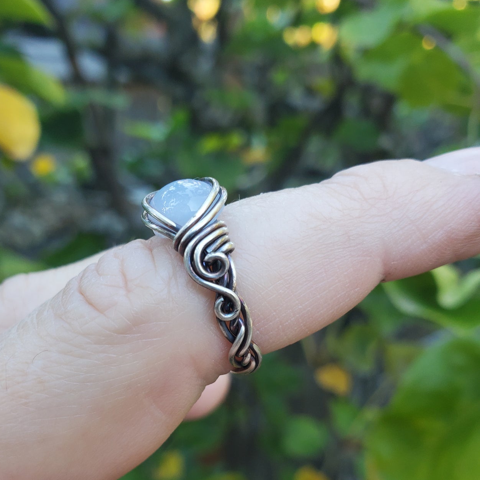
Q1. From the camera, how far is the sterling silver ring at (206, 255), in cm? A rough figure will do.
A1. 8

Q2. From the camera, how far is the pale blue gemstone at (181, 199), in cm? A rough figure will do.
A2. 8

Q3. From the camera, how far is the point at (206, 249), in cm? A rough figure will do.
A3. 8

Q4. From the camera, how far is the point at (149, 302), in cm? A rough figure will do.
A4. 8

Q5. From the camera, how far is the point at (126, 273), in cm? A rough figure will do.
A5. 8

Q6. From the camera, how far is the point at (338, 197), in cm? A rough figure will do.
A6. 9

